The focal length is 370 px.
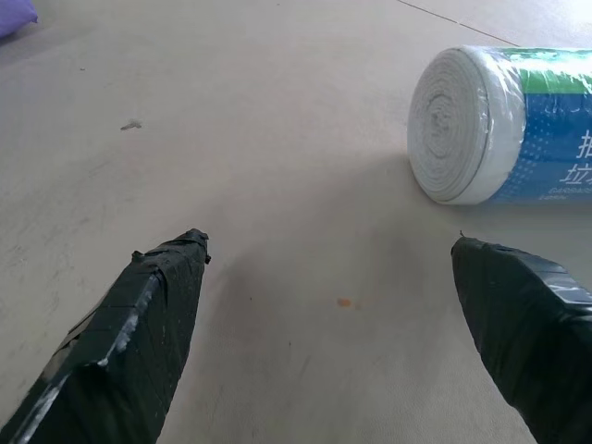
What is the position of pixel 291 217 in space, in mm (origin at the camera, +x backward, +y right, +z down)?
(-135, 0, -1)

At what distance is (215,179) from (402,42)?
0.160m

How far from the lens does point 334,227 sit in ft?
0.437

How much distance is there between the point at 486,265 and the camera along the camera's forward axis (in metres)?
0.084

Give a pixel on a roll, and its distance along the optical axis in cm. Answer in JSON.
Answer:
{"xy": [504, 125], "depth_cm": 11.3}

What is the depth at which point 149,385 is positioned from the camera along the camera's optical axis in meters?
0.063

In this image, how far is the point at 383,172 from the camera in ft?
0.505

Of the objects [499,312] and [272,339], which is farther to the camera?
[272,339]

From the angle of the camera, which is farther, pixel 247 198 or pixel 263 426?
pixel 247 198

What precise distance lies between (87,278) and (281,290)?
63 millimetres

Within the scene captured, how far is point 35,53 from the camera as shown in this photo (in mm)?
195

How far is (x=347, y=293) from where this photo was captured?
0.117 m

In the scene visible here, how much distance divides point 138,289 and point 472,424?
90mm

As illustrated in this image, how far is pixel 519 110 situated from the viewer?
113 millimetres

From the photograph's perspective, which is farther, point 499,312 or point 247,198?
point 247,198

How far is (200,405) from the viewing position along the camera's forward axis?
9.4 centimetres

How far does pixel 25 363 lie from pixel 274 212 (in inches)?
3.47

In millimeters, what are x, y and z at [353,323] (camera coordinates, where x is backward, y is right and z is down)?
(-111, 19, 31)
